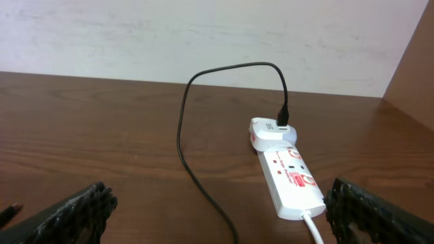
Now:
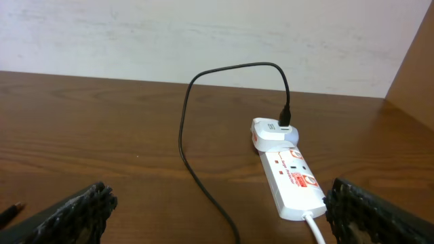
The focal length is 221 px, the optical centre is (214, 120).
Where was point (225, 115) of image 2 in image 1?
[223, 115]
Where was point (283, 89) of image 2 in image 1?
[281, 88]
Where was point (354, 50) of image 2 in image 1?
[352, 50]
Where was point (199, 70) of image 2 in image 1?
[197, 70]
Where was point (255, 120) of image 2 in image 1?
[253, 120]
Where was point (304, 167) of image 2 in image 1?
[302, 167]
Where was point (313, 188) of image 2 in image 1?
[311, 187]
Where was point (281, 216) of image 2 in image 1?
[279, 216]
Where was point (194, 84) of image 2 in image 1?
[193, 84]
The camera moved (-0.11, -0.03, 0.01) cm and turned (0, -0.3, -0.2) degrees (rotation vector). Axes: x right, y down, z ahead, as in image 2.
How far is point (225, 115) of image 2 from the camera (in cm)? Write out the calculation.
In image 1: (223, 115)
Lens distortion: small
Without the rotation = (223, 115) rotated by (0, 0.3, 0.2) degrees = (224, 115)
Parallax in x = 224 − 225 = -1 px, too small to triangulate
Depth ≈ 48.1 cm
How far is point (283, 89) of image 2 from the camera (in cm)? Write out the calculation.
In image 1: (281, 88)
Lens distortion: small
Without the rotation = (281, 88) rotated by (0, 0.3, 0.2) degrees = (282, 88)
Parallax in x = 282 − 283 = -1 px, too small to triangulate
Depth ≈ 64.4 cm
